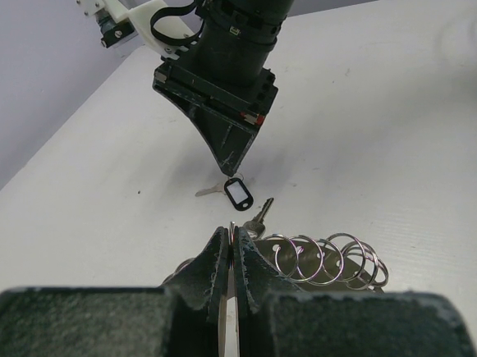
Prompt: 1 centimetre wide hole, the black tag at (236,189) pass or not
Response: no

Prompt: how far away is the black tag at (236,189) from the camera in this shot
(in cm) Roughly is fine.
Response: Depth: 36 centimetres.

